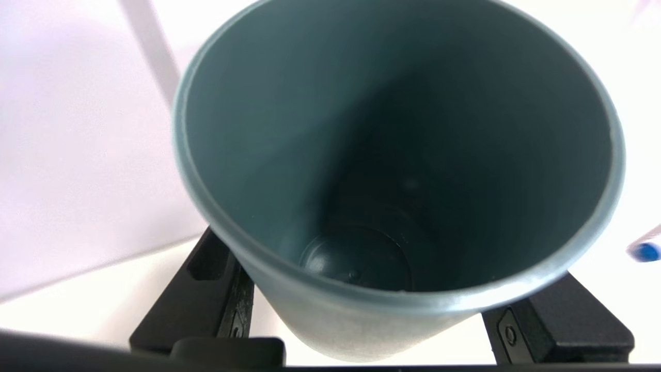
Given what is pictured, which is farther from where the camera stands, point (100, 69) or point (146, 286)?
point (146, 286)

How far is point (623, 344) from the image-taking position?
0.07m

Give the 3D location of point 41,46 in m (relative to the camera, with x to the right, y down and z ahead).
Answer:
(-0.154, -0.073, 0.177)

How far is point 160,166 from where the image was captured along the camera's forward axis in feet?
0.81

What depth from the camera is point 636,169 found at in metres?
0.34

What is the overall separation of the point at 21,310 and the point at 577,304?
1.200ft

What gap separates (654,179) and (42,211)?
1.768ft

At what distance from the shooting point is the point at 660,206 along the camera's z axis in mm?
307

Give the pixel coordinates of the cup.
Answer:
[397, 171]

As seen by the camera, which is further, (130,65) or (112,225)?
(112,225)

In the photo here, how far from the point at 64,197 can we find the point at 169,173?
0.07 m

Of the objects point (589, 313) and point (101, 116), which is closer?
point (589, 313)

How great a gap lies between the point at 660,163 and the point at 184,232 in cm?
47.7

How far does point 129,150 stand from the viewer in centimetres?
23.1

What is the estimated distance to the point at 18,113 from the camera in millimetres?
195

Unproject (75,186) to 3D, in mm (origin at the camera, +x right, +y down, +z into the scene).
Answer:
(-181, 2, 237)

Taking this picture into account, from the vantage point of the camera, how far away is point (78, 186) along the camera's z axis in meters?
0.24

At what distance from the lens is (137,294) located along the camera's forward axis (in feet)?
0.89
